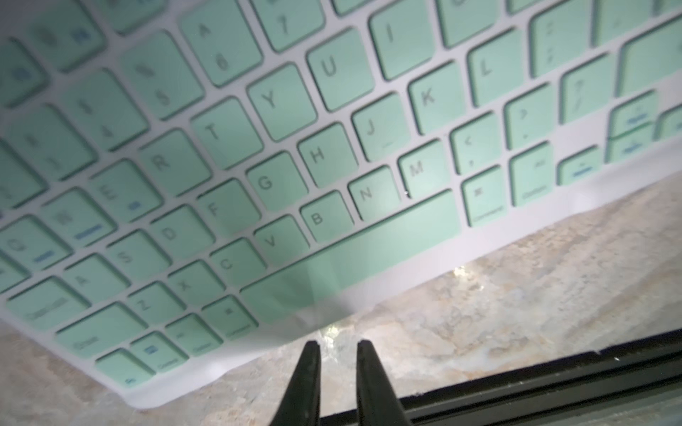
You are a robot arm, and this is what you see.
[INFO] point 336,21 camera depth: 6.2 centimetres
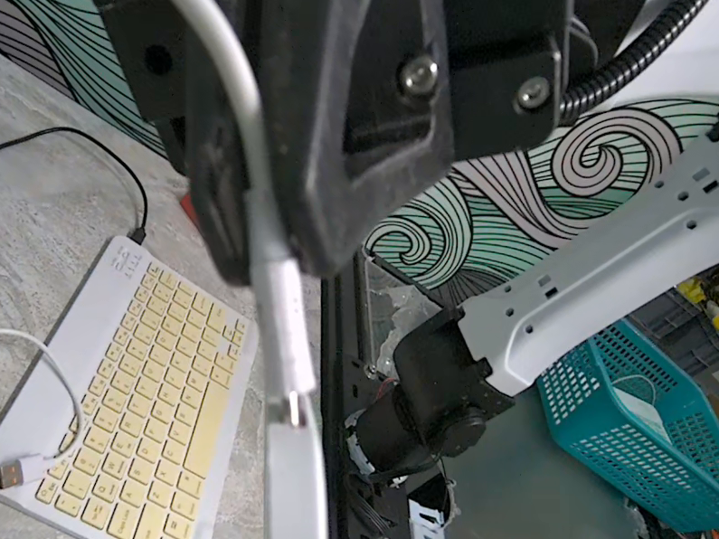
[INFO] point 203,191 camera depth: 8.5 centimetres
